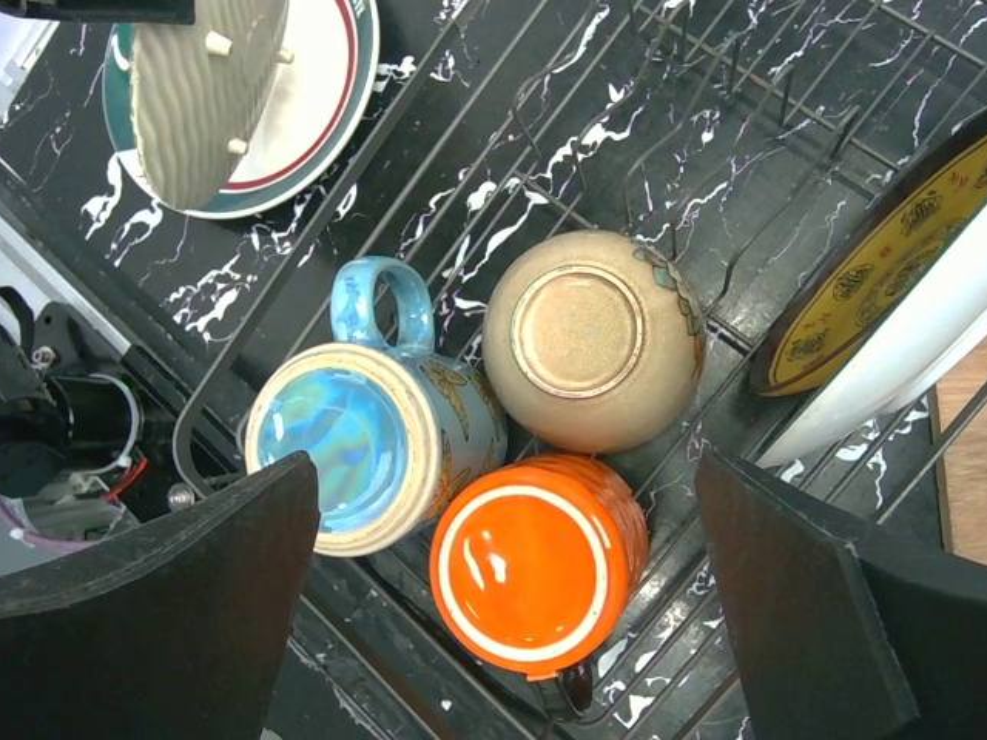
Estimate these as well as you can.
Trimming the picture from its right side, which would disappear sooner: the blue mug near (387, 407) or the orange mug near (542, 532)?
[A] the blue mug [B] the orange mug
[B]
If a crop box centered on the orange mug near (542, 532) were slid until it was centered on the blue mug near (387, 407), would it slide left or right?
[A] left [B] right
[A]
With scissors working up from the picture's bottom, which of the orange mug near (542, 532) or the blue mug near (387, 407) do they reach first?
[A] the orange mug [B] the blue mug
[A]
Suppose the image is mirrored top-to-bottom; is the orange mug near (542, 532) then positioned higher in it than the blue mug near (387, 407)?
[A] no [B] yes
[B]
